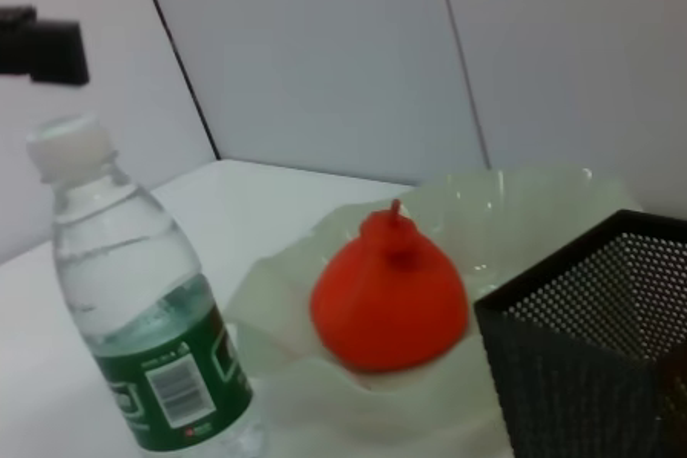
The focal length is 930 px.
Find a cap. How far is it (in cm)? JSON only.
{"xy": [66, 146], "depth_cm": 37.7}
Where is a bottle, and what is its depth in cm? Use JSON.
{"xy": [128, 268], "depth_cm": 39.5}
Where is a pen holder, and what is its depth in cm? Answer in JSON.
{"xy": [606, 405], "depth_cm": 25.9}
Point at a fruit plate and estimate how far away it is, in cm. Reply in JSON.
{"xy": [496, 222], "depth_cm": 54.3}
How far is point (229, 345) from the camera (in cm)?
43.7
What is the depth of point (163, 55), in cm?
91.1
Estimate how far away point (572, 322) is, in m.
0.319
